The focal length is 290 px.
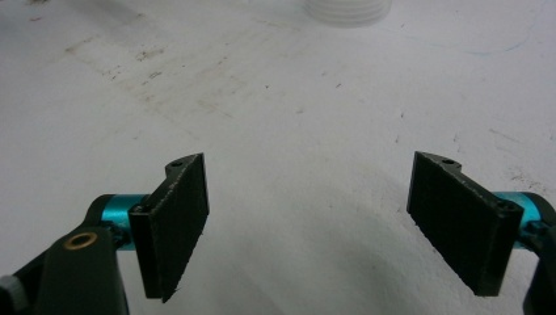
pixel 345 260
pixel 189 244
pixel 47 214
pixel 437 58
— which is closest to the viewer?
pixel 189 244

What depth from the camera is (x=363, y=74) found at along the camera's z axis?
0.183m

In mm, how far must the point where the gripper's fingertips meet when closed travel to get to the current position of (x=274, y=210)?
23

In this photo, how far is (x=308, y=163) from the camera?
0.141m

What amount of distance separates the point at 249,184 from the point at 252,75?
8.6cm

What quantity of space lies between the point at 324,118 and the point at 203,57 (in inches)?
4.19

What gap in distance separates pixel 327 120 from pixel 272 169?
0.147ft

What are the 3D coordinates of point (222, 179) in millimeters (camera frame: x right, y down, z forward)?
(-27, 10, 139)

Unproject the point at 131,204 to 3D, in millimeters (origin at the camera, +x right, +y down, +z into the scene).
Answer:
(-37, 12, 73)

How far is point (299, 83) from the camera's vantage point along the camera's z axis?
181 millimetres

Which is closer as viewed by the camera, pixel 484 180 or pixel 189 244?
pixel 189 244

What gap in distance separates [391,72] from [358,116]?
47 mm

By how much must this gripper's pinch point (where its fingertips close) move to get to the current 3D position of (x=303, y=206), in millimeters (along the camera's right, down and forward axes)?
(3, 13, 14)

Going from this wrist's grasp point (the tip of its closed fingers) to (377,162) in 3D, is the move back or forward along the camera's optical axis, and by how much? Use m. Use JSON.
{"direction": "forward", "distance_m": 0.027}

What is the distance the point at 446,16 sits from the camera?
22.0cm

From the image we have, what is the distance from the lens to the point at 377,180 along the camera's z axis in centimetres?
13.2

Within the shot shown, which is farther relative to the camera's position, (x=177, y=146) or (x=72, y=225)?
(x=177, y=146)

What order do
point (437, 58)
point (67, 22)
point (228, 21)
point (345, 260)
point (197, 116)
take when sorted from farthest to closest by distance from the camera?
point (67, 22) > point (228, 21) > point (437, 58) > point (197, 116) > point (345, 260)

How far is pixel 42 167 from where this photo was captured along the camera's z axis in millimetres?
151

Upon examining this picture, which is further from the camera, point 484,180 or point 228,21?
point 228,21

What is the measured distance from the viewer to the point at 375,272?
0.353ft

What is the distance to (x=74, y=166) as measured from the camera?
151mm

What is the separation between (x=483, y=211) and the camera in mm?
66

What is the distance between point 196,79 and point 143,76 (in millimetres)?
40

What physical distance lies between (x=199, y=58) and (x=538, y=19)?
0.817ft

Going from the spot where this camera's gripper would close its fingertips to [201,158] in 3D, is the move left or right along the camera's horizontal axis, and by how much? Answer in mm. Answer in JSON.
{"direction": "left", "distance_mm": 34}

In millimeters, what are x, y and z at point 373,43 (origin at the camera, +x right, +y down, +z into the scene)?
(69, -82, 203)
